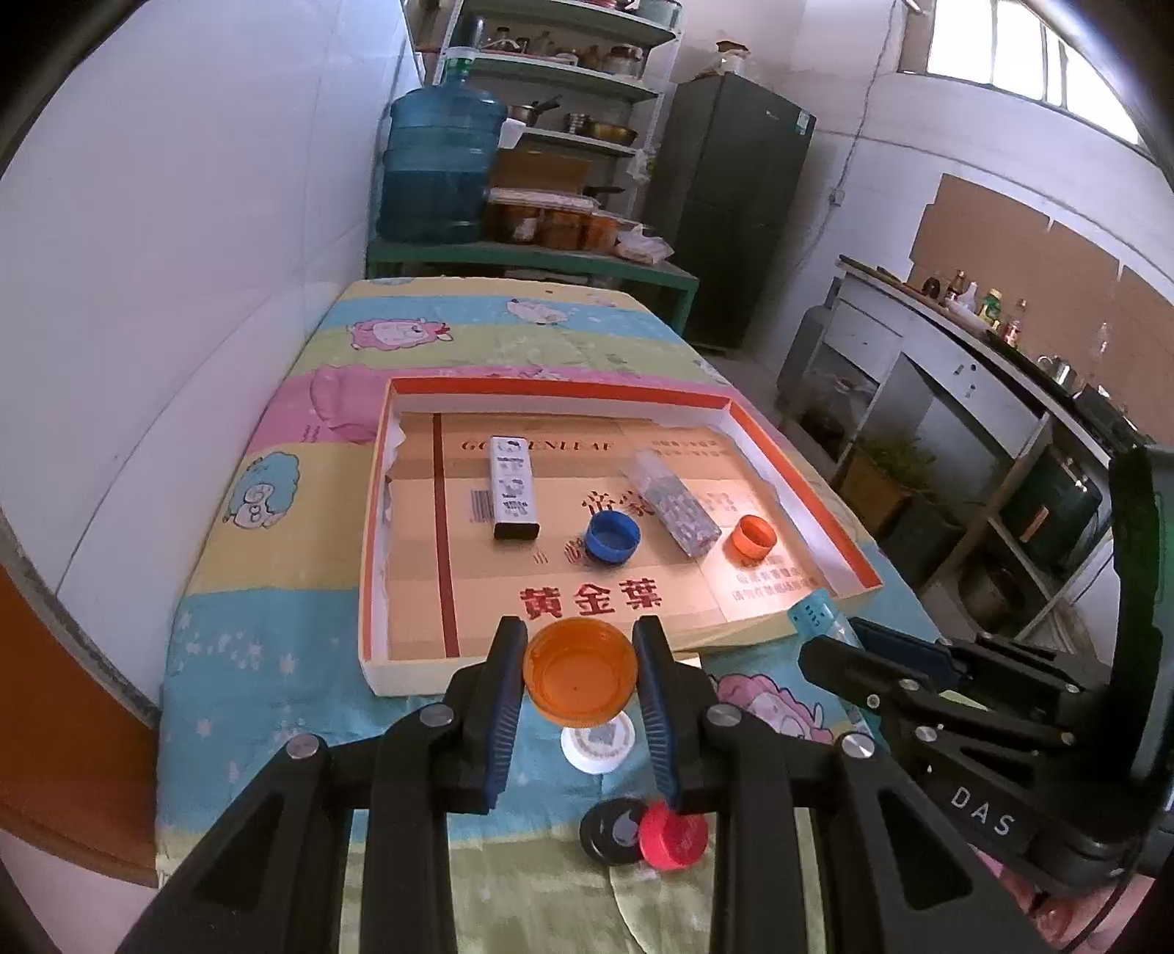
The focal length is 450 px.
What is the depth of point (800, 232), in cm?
178.8
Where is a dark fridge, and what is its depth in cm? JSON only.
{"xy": [734, 205], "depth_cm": 165.0}
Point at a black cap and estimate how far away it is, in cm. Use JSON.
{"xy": [608, 834], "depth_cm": 13.7}
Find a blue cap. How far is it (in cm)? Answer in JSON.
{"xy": [613, 535], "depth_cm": 26.2}
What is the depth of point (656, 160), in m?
1.643
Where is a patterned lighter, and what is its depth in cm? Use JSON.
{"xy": [676, 503], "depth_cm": 27.2}
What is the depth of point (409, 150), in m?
0.674
